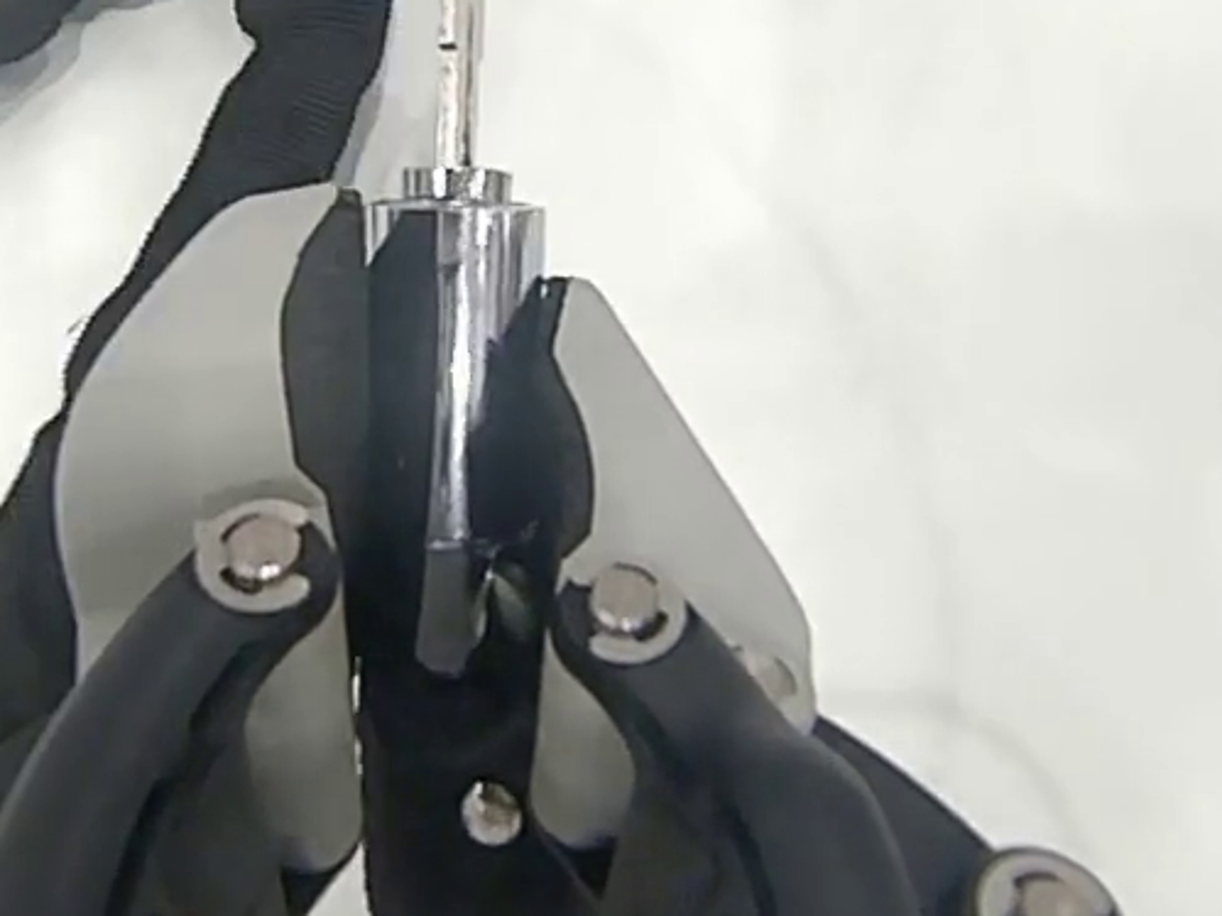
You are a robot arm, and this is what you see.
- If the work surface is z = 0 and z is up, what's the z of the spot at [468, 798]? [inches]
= 3.0
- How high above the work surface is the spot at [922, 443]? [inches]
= 0.0
